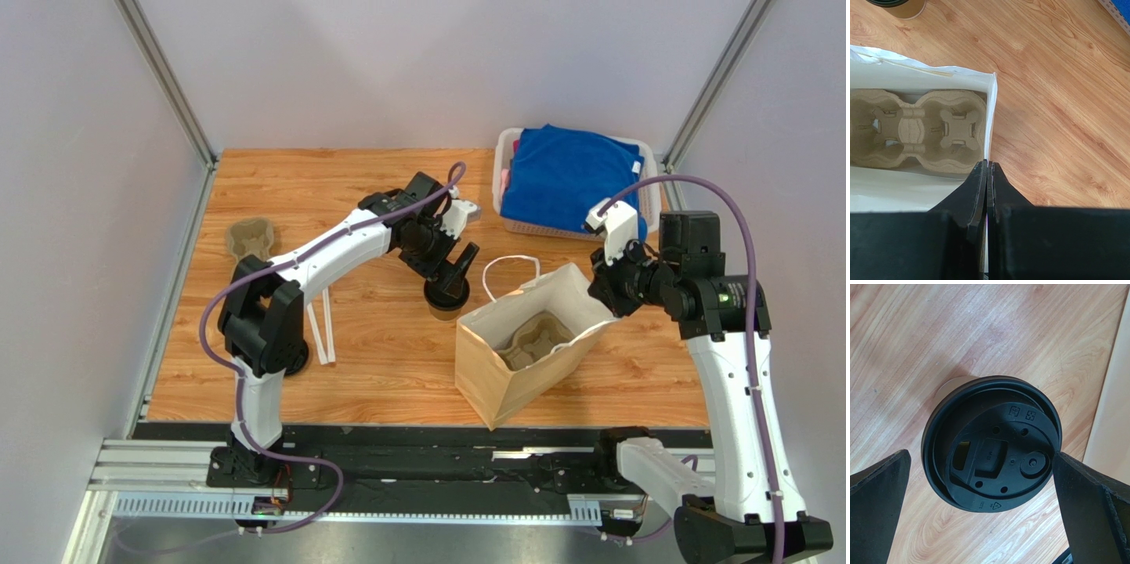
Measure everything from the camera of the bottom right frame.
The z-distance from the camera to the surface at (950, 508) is 27.2 cm.
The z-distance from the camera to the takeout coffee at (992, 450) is 13.5 cm.
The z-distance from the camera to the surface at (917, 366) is 21.4 cm.
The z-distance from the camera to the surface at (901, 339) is 20.4 cm.
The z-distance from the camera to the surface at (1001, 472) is 14.3 cm.
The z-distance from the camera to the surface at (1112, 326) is 25.1 cm.
